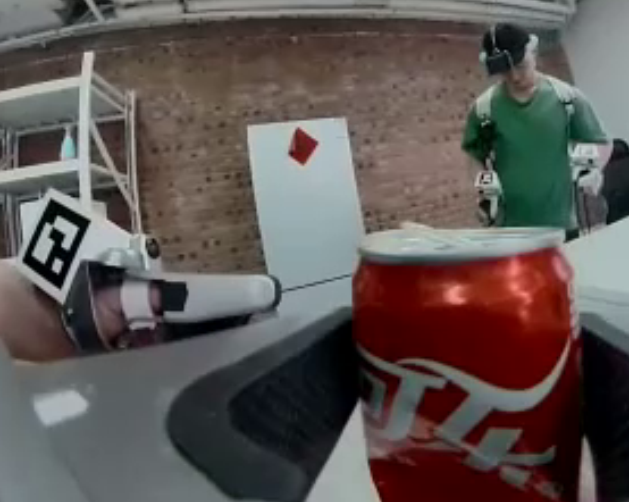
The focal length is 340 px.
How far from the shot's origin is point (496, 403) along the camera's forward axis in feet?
0.24

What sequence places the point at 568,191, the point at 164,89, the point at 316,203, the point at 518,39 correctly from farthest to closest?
the point at 164,89, the point at 316,203, the point at 568,191, the point at 518,39

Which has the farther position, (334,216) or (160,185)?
(160,185)

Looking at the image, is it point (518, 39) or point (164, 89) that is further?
point (164, 89)

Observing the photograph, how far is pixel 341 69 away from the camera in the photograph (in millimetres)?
2356

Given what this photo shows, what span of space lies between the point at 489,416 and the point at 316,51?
2.70 m

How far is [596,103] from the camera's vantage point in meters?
2.26

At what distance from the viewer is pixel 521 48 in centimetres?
82.0

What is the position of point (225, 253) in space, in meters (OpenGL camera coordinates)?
(-0.574, -0.024, -2.438)

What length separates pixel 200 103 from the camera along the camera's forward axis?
233.2 cm

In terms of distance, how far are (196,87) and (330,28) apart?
3.485 ft

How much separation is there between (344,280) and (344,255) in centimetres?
12.8

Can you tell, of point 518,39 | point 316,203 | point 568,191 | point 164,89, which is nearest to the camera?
point 518,39

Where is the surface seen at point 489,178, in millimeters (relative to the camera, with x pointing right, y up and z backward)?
(591, 235, -1068)

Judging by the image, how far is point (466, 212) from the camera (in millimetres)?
2485

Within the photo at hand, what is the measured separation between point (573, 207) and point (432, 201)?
4.613ft

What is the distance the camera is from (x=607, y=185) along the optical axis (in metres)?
1.93

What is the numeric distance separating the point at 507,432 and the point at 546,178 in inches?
50.26

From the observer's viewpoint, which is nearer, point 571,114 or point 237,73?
point 571,114

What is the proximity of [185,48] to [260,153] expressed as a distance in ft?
3.99

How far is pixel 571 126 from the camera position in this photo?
943 millimetres

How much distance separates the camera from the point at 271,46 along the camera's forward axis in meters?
2.31

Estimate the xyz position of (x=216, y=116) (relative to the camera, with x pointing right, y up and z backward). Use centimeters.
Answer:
(-70.2, 85.2, -234.7)
